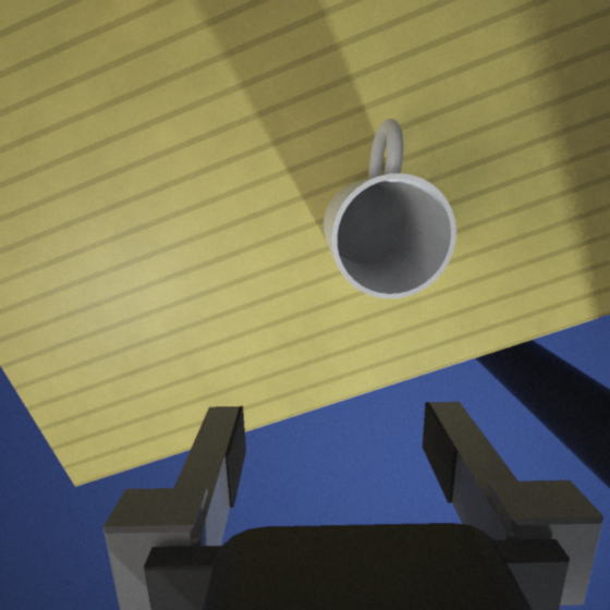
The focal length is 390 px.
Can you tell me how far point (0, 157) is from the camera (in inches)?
12.93

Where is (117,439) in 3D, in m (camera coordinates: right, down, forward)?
(-0.191, 0.137, 0.401)

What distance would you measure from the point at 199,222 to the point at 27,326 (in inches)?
7.60

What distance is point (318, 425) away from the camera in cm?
123.2

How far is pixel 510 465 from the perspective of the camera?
1.269 meters

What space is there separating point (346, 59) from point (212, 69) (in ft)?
0.347

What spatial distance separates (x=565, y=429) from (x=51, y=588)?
1.773 meters

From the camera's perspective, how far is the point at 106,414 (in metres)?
0.393

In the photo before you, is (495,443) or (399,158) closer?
(399,158)

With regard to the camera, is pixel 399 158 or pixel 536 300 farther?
pixel 536 300

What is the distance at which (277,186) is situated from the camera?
33.4 cm

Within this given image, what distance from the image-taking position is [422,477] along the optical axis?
1.283 meters

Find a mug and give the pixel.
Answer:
[390, 226]

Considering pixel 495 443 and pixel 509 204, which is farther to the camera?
pixel 495 443

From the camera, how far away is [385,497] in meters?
1.304

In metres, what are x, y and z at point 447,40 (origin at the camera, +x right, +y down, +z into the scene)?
(0.110, -0.204, 0.304)

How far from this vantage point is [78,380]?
383 mm

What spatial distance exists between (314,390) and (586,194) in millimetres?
295
